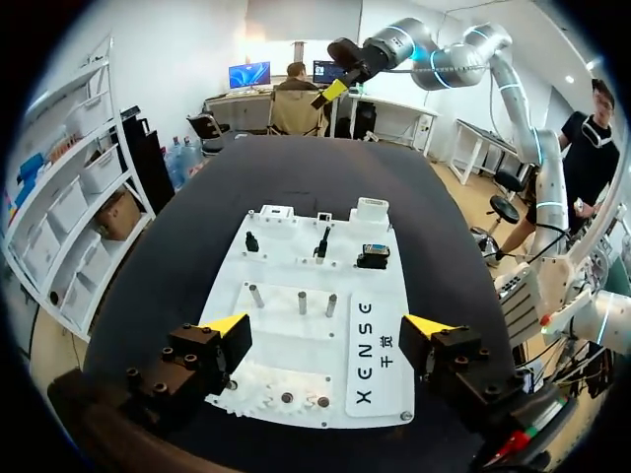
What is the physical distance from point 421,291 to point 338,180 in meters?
0.304

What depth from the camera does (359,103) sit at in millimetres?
2229

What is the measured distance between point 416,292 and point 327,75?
111.97 inches

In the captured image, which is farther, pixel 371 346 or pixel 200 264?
pixel 200 264

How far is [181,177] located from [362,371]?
2167mm

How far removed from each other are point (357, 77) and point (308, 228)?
11.45 inches

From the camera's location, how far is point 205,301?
0.230 meters

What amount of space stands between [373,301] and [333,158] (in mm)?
439

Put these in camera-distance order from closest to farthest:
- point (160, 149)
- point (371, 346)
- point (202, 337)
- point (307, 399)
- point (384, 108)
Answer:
1. point (202, 337)
2. point (307, 399)
3. point (371, 346)
4. point (160, 149)
5. point (384, 108)

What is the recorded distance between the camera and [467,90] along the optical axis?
1.793m

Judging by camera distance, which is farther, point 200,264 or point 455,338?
point 200,264

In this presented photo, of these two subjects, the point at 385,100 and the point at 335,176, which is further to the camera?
the point at 385,100

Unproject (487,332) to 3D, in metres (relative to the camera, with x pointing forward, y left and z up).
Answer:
(0.212, -0.237, -0.134)

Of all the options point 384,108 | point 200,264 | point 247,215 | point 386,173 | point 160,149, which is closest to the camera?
point 200,264

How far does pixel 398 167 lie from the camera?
0.556m

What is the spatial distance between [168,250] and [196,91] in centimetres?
261.7

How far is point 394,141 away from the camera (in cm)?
265.0

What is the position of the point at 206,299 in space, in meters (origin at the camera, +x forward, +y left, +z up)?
(0.233, 0.155, -0.076)

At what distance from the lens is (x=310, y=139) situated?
67.0cm

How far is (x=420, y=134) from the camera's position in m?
2.424

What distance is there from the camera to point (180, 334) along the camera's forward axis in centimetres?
6.3

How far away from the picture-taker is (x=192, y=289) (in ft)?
0.783

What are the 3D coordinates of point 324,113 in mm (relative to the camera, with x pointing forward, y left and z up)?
(1813, 2, 1282)
